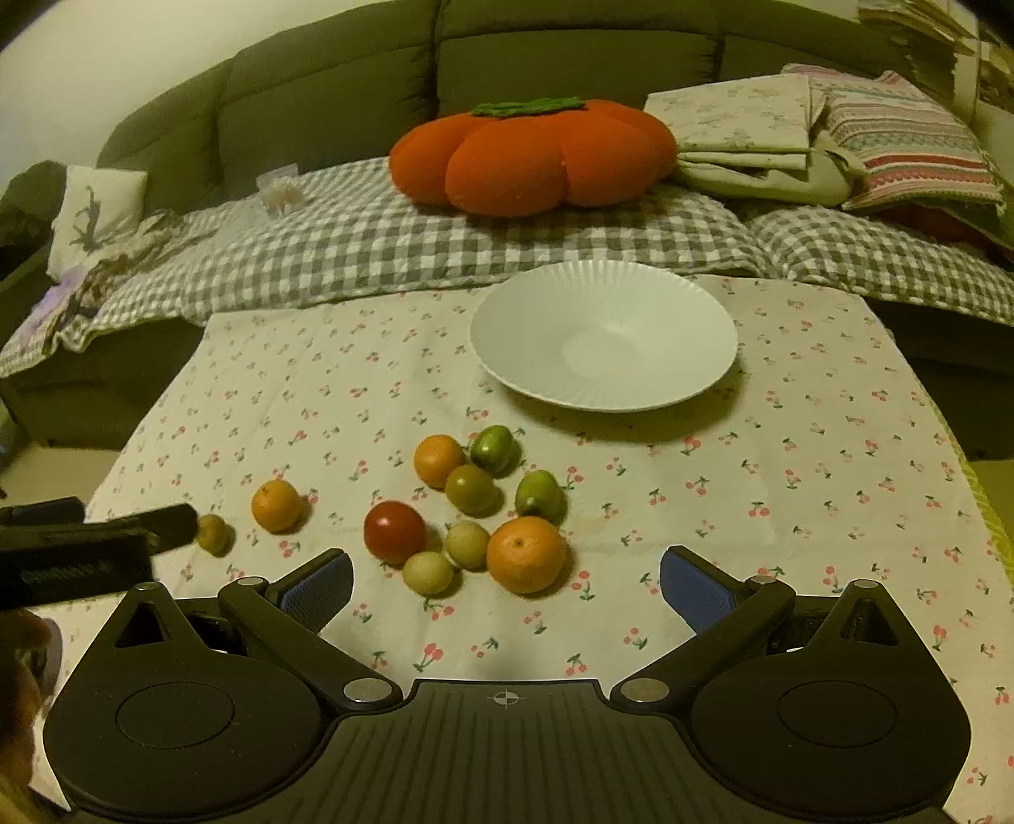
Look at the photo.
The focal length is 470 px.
Operator: How wide should I open the fingers to get around the olive-yellow round fruit at (428,573)? (in inches) Tell me briefly.
Robot: I'd say 1.0 inches.
Operator: Which is the more distant of the white ribbed plate and the olive-yellow round fruit at (428,573)? Tell me briefly.
Robot: The white ribbed plate is further.
Operator: Which is closer to the camera if you compare the red tomato and the big orange pumpkin cushion? Tell me briefly.
Robot: I'd say the red tomato.
